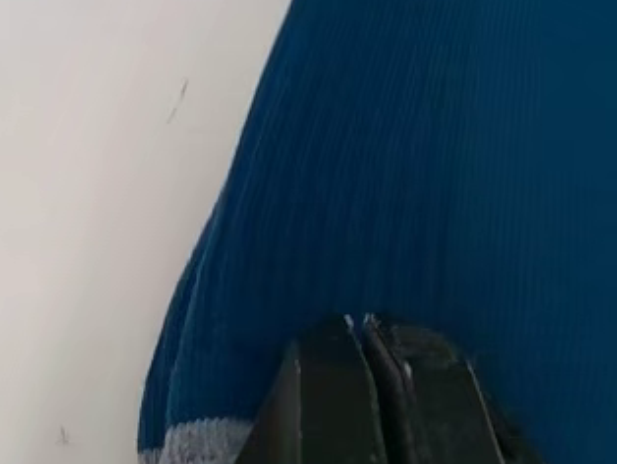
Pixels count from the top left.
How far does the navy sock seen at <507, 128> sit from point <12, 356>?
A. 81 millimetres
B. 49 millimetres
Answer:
A
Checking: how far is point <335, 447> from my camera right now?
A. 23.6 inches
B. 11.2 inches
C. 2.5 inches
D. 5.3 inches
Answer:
C
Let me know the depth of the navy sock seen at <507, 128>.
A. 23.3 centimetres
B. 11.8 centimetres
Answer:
B
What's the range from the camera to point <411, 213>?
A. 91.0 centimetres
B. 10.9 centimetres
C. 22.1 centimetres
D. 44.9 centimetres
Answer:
B
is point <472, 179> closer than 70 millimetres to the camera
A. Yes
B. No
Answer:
B
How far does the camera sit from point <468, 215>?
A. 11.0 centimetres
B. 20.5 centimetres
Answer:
A
